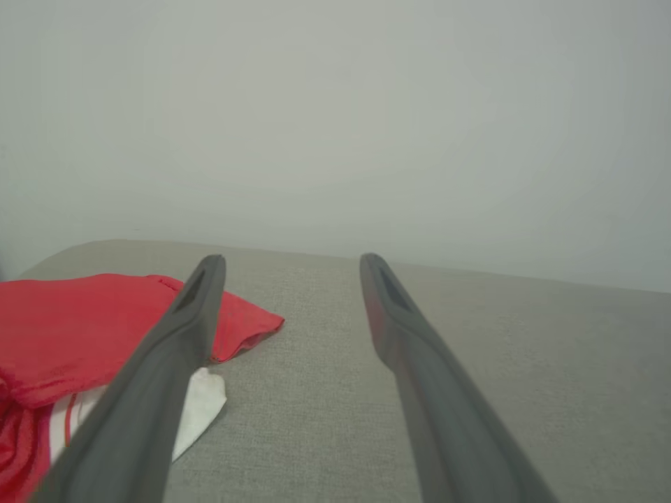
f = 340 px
If I'm looking through this camera, how far away is the spot at (553,253) in cm?
Answer:
71.0
I need to know: is the spot at (423,381) nearer the camera than the spot at (618,38) is? Answer yes or no.
Answer:
Yes
the camera and the spot at (532,253) less than 30 cm apart? Answer yes or no.
Answer:
No
The spot at (268,359) and the spot at (477,245): how much farther off is the second one in cm?
Answer:
39.9
For the log: distance between the spot at (618,38) and the spot at (423,381) in cm?
Answer:
74.4
Give the depth of the spot at (246,178) relative to the camera. In cm, please.
Answer:
61.6
